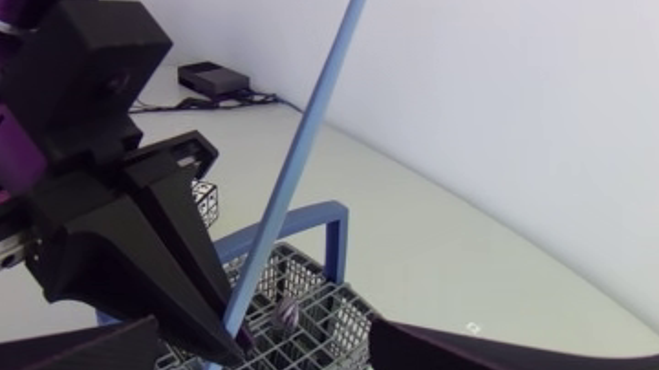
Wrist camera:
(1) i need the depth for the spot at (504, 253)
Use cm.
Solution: About 65.2 cm
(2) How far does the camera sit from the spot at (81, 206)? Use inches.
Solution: About 4.9 in
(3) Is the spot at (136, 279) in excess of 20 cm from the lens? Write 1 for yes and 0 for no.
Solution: 0
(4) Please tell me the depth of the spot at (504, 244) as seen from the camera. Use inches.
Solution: About 26.4 in
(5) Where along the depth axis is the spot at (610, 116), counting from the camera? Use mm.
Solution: About 538 mm
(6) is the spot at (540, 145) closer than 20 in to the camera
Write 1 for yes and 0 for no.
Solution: 0
